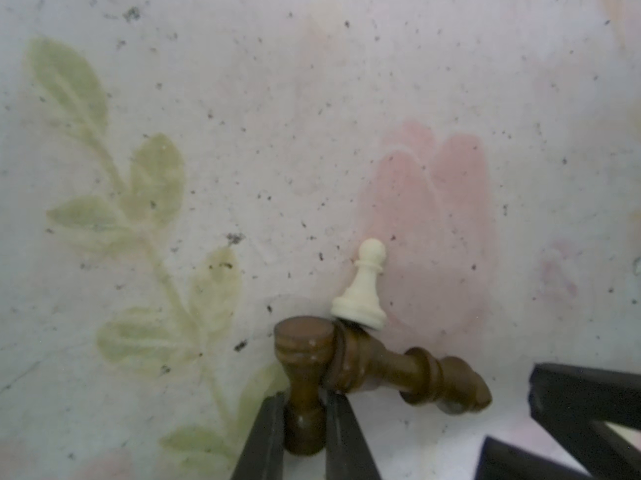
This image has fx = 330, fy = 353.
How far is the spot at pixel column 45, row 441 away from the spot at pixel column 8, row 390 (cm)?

around 1.5 centimetres

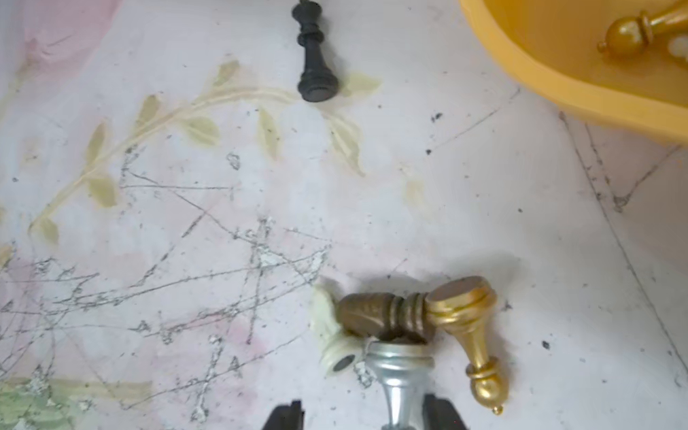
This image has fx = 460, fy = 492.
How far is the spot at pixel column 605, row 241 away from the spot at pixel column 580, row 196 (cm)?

around 1.6 centimetres

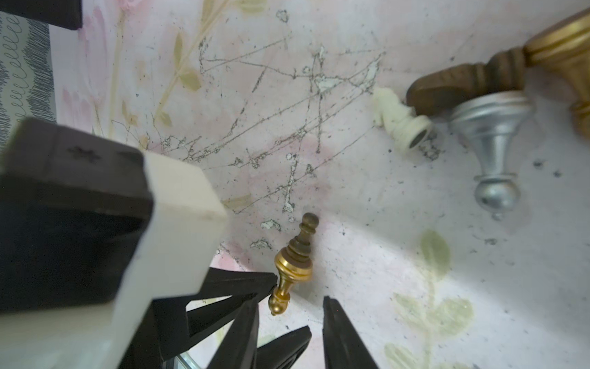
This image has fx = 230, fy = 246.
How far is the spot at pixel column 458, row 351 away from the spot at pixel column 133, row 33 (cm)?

around 34.7 centimetres

